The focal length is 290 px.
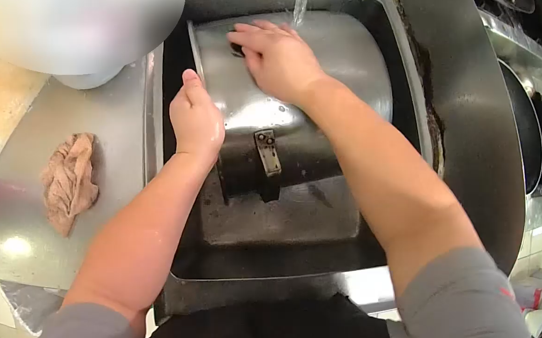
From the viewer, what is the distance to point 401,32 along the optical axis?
473mm

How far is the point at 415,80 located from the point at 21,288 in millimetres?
1270

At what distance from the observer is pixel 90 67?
1.181 ft

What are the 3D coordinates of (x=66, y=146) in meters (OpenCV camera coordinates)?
(-0.322, -0.045, 0.372)

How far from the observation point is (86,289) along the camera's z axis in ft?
0.751

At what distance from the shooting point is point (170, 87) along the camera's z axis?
43.4 cm

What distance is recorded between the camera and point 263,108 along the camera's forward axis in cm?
39.7

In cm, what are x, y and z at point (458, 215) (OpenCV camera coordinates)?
(18.3, 3.8, 22.9)

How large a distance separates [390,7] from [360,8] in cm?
6.3

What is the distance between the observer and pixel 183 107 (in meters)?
0.336

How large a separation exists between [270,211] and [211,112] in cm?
42.7

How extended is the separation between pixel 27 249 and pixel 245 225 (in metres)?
0.508

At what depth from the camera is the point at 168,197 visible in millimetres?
309

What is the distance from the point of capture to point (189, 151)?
0.333m

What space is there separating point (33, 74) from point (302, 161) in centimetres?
49.9

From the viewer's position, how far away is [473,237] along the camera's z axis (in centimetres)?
22.1

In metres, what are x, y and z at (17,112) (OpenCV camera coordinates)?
(-0.457, -0.122, 0.366)
